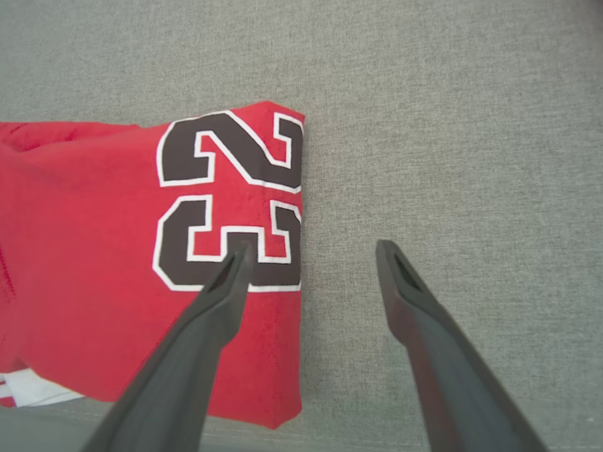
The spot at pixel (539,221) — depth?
14.8 centimeters, roughly.

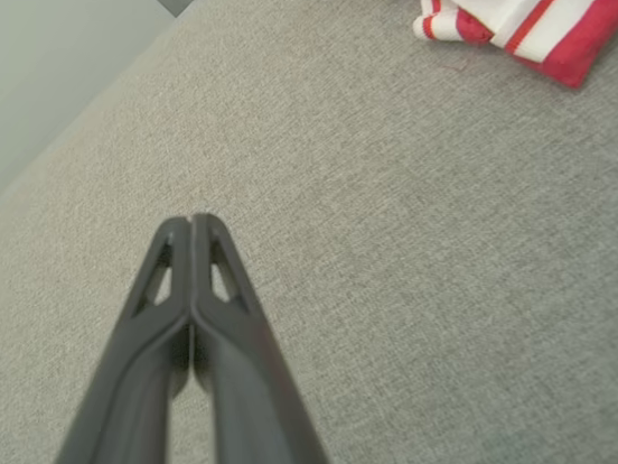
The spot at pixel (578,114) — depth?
19.1 centimeters, roughly.

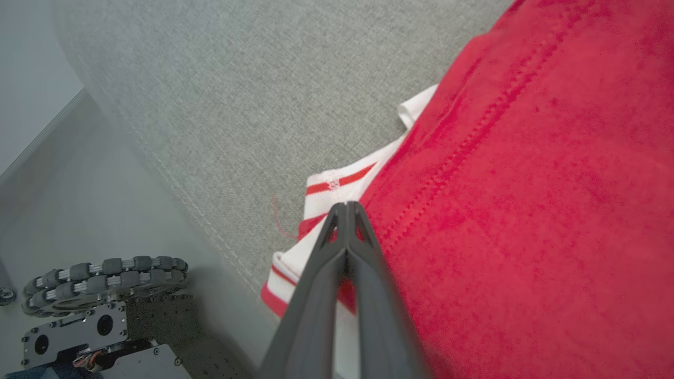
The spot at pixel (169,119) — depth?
15.8 centimeters, roughly.

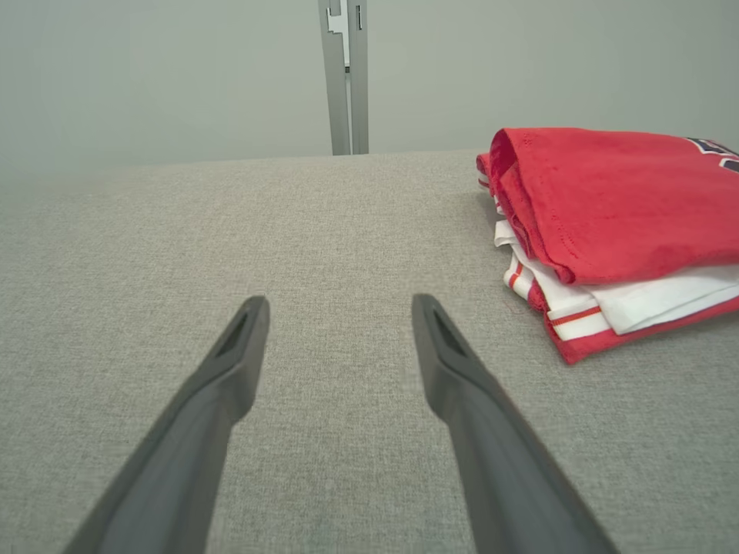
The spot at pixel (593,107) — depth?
71.6 centimeters, roughly.

